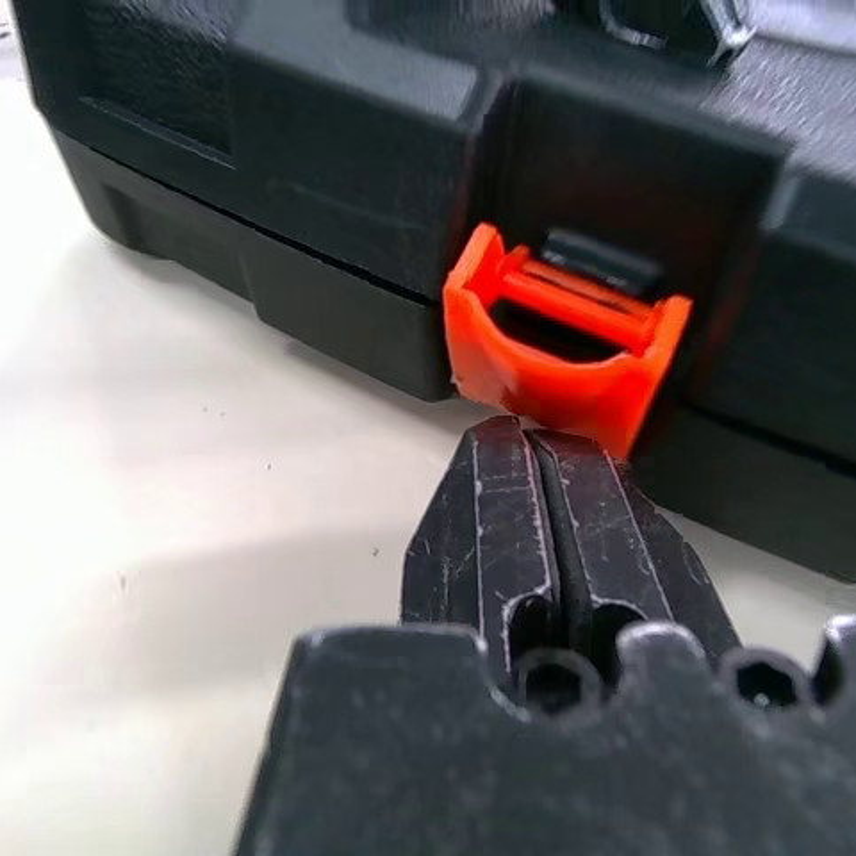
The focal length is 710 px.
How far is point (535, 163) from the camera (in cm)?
10.0
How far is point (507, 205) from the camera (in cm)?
10.6
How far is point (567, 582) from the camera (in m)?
0.065
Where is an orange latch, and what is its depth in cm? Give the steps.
Location: (596, 400)
Opposite edges: (445, 296), (661, 380)
Size in pixels = √((661 - 445)² + (380 - 296)²) = 232 px
Physical size ≈ 3.2 cm
Depth = focal length × physical size / size in pixels = 710 × 3.2 / 232 = 9.8 cm
